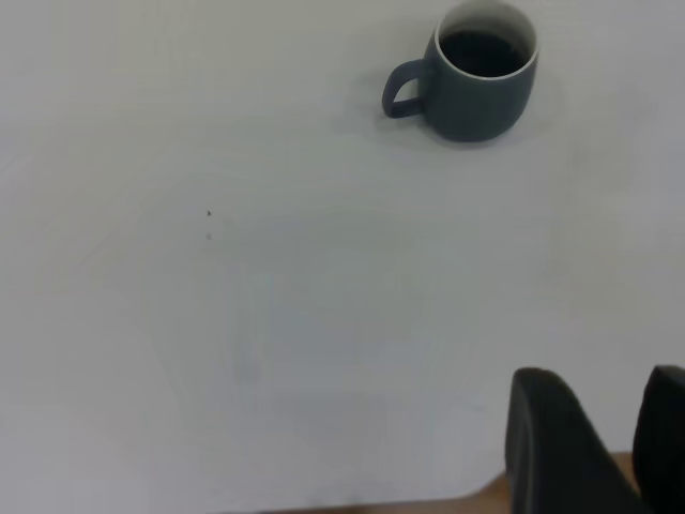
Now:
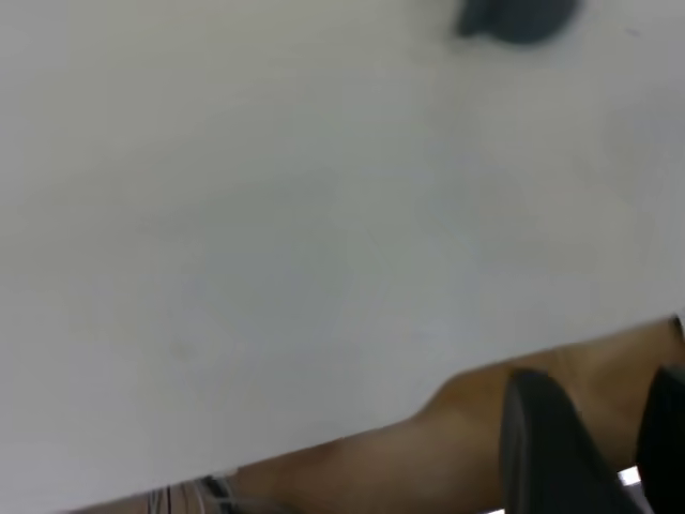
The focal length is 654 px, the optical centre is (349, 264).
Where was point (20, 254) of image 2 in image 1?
[109, 251]
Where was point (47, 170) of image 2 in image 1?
[151, 177]
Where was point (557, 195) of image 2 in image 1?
[658, 290]
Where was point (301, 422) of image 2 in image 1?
[350, 475]
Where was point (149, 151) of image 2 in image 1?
[250, 175]
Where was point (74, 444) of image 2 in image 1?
[119, 450]
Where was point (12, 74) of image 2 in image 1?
[137, 82]
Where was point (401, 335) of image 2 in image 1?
[470, 405]
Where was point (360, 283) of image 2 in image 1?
[435, 342]
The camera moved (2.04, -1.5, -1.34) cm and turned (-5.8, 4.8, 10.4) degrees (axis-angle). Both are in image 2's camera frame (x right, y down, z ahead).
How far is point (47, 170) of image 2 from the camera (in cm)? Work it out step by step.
In image 1: (151, 177)
Lens distortion: small
With the camera's turn undone = (151, 177) rotated by (5.8, -4.8, -10.4) degrees = (67, 149)
Disparity in y = 149 − 170 = -21 px
Pixels from centre = 149 − 264 = -115 px
Depth = (focal length × move down − pixels from centre × move ahead) ÷ disparity = (654 × (-1.5) − (-115) × (-1.34)) ÷ (-21) = (-981 − 154.1) ÷ (-21) = -1135.1 ÷ (-21) = 54.1 cm
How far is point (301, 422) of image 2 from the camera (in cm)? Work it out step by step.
In image 1: (350, 475)
Lens distortion: small
With the camera's turn undone = (350, 475) rotated by (5.8, -4.8, -10.4) degrees = (327, 406)
Disparity in x = 327 − 301 = 26 px
Pixels from centre = 327 − 349 = -22 px
Depth = (focal length × move right − pixels from centre × move ahead) ÷ disparity = (654 × 2.04 − (-22) × (-1.34)) ÷ 26 = (1334.16 − 29.48) ÷ 26 = 1304.68 ÷ 26 = 50.2 cm
